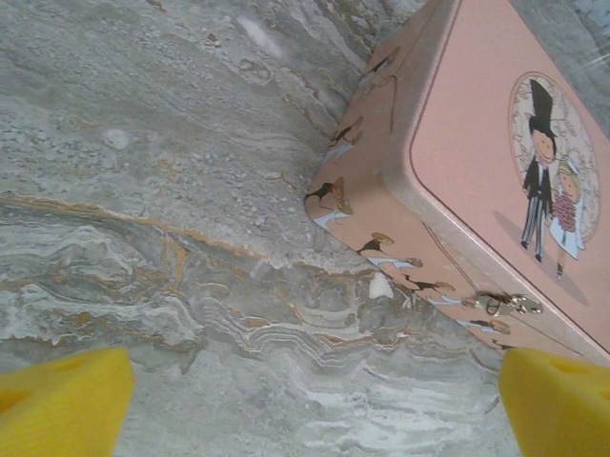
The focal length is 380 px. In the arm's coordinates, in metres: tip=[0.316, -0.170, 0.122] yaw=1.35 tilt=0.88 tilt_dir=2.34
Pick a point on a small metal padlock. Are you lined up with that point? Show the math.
Small metal padlock: pixel (497, 305)
Going straight down, the gripper lands at: (191, 348)
Error right in the image ≈ 0.161 m
Error up in the image ≈ 0.023 m
Image right, in the arm's axes = (cos(yaw), sin(yaw)) = (cos(1.35), sin(1.35)) = (0.219, 0.976)
Image up, in the arm's axes = (-sin(yaw), cos(yaw)) = (-0.976, 0.219)
Move = error right · image right + error up · image up = 0.161 · (0.219, 0.976) + 0.023 · (-0.976, 0.219) = (0.013, 0.162) m
Target = tip + move = (0.316, -0.170) + (0.013, 0.162) = (0.329, -0.008) m
Distance to move = √(0.013² + 0.162²) = 0.163 m
Lined up (within 0.02 m)? 0.163 ≥ 0.02, so no
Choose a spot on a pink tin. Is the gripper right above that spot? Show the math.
Pink tin: pixel (462, 176)
Going straight down, the gripper lands at: (191, 348)
Error right in the image ≈ 0.099 m
Error up in the image ≈ 0.081 m
Image right, in the arm's axes = (cos(yaw), sin(yaw)) = (cos(1.35), sin(1.35)) = (0.219, 0.976)
Image up, in the arm's axes = (-sin(yaw), cos(yaw)) = (-0.976, 0.219)
Move = error right · image right + error up · image up = 0.099 · (0.219, 0.976) + 0.081 · (-0.976, 0.219) = (-0.057, 0.114) m
Target = tip + move = (0.316, -0.170) + (-0.057, 0.114) = (0.259, -0.056) m
Distance to move = √((-0.057)² + 0.114²) = 0.127 m
Lined up (within 0.02 m)? 0.127 ≥ 0.02, so no
